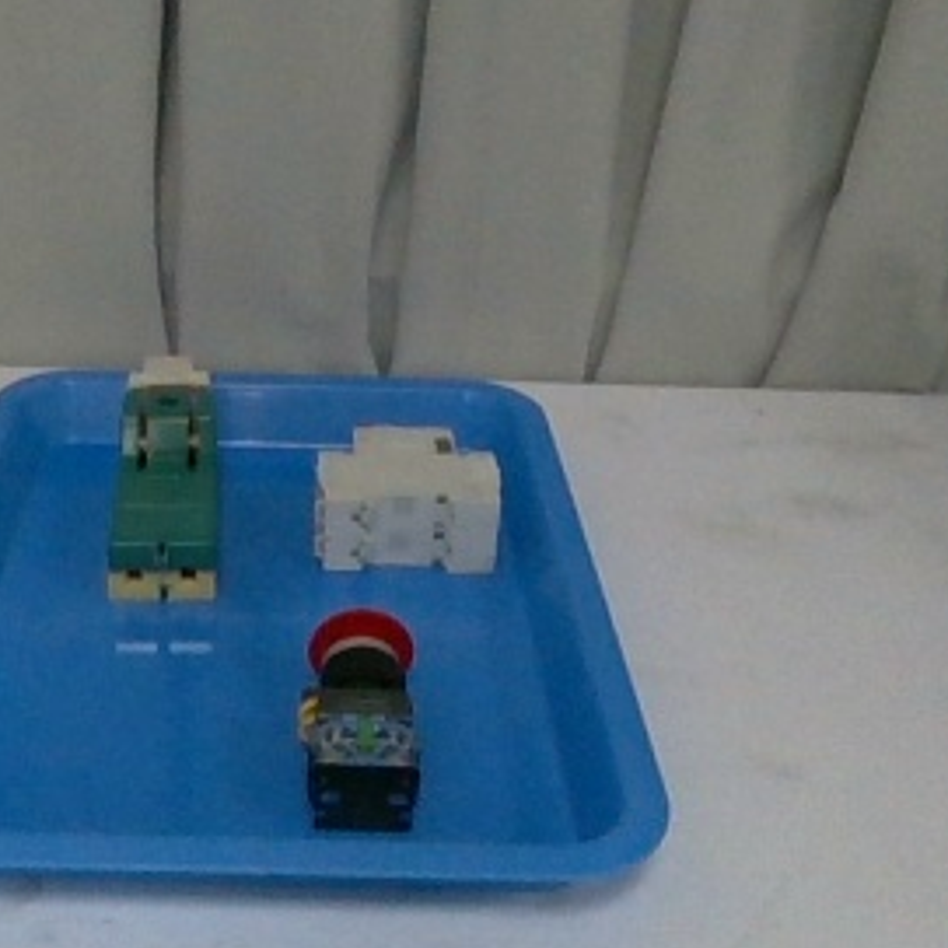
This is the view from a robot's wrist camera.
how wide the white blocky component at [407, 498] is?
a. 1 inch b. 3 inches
b
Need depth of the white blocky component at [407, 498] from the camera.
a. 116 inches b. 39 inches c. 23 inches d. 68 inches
c
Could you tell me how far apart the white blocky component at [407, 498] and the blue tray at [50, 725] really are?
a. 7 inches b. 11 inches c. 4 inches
a
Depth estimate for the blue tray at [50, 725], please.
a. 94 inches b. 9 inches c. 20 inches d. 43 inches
c
